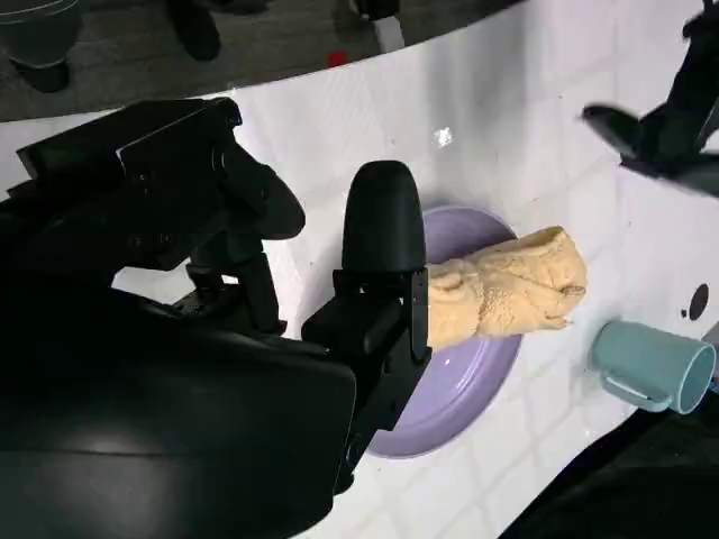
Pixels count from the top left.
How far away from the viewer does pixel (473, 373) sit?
38.3cm
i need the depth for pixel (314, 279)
28.0cm
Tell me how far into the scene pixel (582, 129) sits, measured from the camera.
38.6cm
